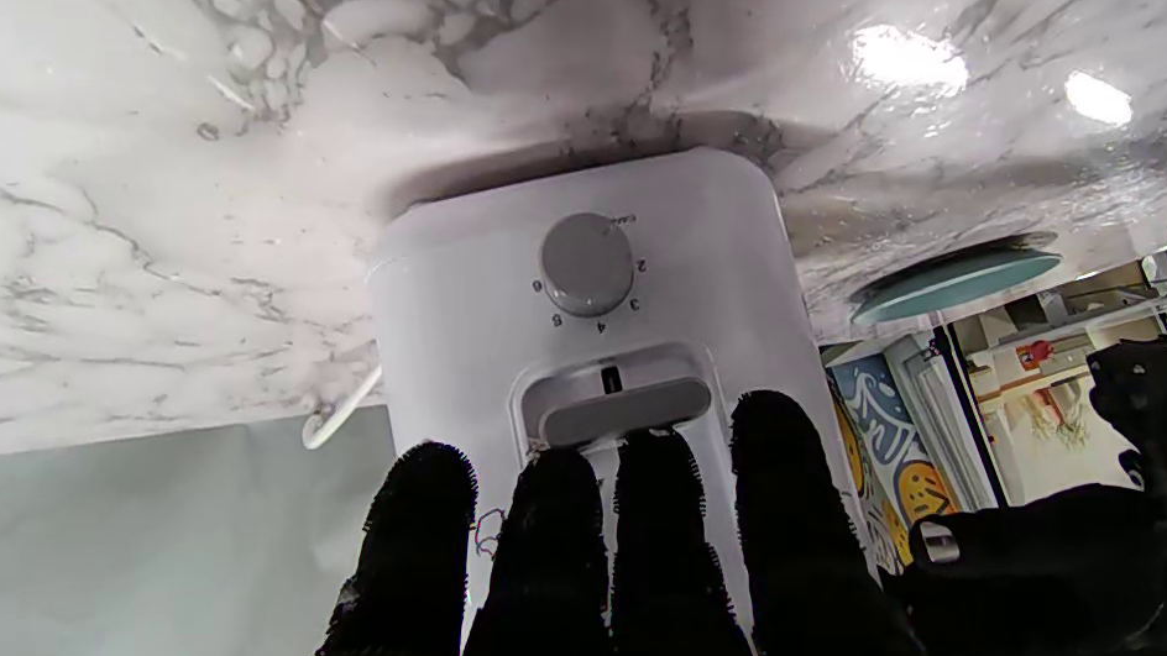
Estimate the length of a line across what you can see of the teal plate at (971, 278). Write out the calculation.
True size ~ 15.4 cm
Edge pixels: (856, 312), (1047, 253)
Size in the image = sqrt((1047 - 856)**2 + (312 - 253)**2) = 200 px
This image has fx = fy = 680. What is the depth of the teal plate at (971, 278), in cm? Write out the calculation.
Distance from the camera = focal length * true size / size in the image = 680 * 15.4 / 200 = 52.4 cm
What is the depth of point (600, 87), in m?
0.19
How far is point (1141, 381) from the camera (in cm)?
30.2
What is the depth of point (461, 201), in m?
0.20
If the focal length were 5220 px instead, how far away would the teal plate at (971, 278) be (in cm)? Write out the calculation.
Distance from the camera = focal length * true size / size in the image = 5220 * 15.4 / 200 = 401.9 cm
